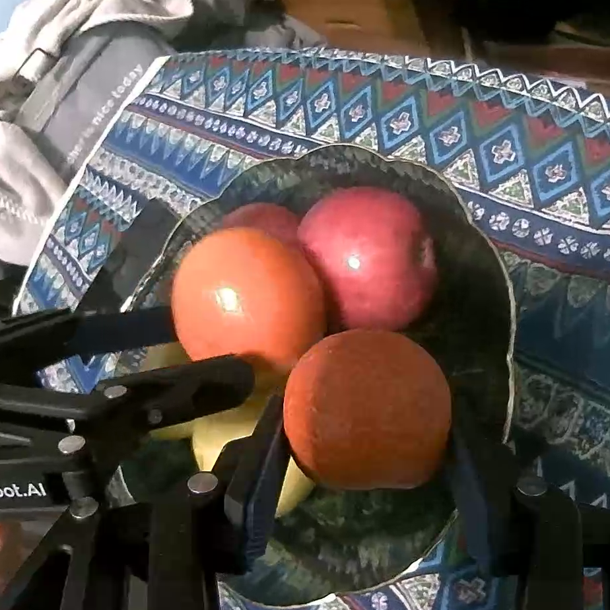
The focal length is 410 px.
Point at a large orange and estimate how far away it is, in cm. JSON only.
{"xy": [247, 294], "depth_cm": 14.3}
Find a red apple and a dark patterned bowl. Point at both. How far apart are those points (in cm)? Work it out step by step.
Red apple: pixel (368, 246), depth ~ 17.1 cm
Dark patterned bowl: pixel (342, 541), depth ~ 19.0 cm
Difference across the image ~ 15.0 cm
Depth difference = 19.0 - 17.1 = 1.9 cm
Distance = sqrt(difference across the image**2 + depth difference**2) = sqrt(15.0**2 + 1.9**2) = 15.1 cm
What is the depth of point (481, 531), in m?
0.07
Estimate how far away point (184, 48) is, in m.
0.53
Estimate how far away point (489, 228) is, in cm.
21.6
